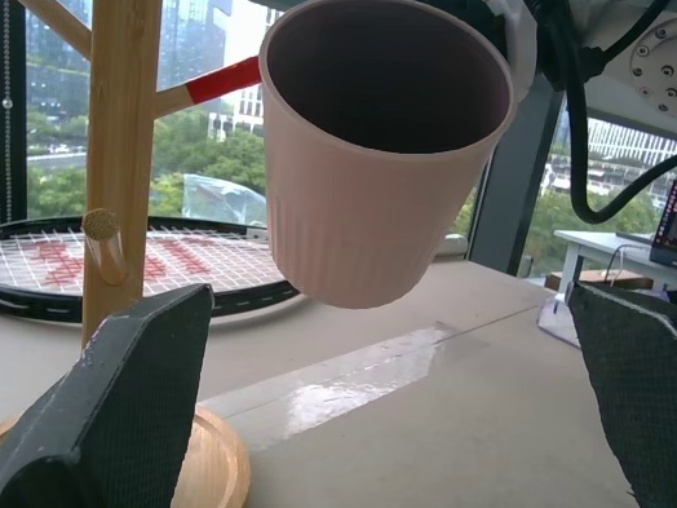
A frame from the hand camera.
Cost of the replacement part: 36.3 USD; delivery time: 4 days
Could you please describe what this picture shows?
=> A pink cup is seen near a wooden stand with pegs, above a light table with a racket on it, with dark gripper fingers at the sides and windows overlooking trees and buildings behind.
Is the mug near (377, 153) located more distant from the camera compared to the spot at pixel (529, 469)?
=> No
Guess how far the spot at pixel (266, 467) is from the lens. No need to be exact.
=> Roughly 261 millimetres
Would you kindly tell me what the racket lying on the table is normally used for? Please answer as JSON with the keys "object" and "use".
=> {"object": "racket", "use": "hitting a shuttlecock or ball in a racket sport"}
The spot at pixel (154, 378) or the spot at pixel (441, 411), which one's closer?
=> The spot at pixel (154, 378)
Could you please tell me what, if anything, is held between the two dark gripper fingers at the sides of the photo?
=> The two dark fingers are open and do not appear to be holding anything.
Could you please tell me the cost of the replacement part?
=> The replacement part costs 36.3 USD.
